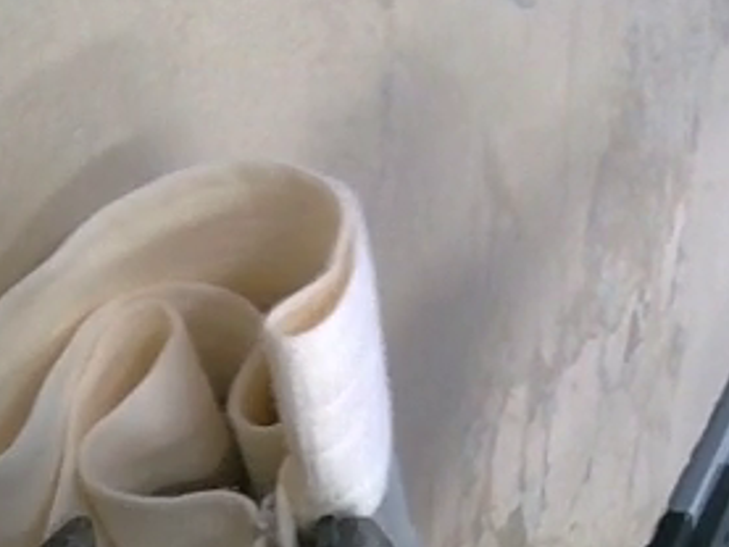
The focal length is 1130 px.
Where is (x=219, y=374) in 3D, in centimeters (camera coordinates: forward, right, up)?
(15.6, -2.0, -1.4)

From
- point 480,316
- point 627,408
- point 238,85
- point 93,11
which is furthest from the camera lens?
point 627,408

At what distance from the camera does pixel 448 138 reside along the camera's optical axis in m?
0.29

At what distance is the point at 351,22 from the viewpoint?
0.807 feet

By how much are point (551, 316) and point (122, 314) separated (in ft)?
0.74

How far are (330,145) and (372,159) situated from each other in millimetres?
18

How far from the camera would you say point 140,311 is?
15.5 centimetres

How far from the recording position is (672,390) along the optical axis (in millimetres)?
494

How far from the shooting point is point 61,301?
0.16 metres

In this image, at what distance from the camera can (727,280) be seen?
0.57 meters

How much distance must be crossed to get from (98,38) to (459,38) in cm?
13.3

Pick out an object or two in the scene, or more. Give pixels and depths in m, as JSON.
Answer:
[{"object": "bunched cream waistband", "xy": [211, 316], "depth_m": 0.156}]

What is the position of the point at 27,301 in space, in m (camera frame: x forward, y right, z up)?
(0.156, -0.047, -0.004)

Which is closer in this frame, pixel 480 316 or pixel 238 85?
pixel 238 85

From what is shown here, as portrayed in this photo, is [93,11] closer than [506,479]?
Yes

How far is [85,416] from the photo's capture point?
149 mm

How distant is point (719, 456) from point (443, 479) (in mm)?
311

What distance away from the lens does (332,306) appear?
139 millimetres
